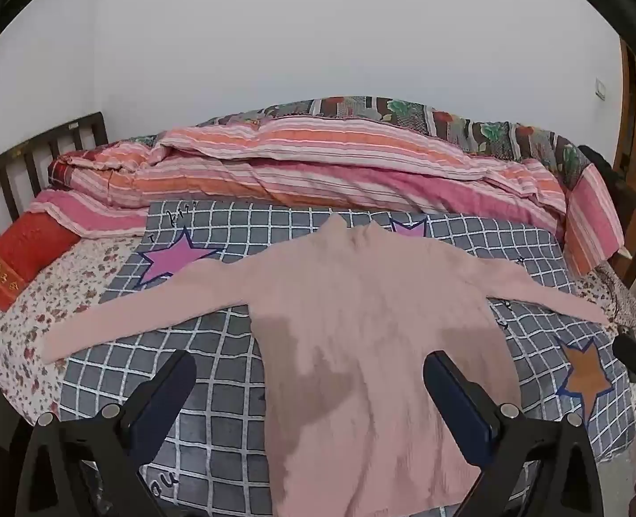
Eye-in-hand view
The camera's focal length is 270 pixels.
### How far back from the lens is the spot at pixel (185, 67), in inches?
~27.0 in

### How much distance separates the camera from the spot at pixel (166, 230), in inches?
~21.0 in

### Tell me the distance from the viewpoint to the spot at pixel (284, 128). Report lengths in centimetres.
~56.5 cm

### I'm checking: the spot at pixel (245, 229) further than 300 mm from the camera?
yes

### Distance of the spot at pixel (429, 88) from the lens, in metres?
~0.613 m

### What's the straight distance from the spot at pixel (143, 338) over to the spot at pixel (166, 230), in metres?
~0.298 m

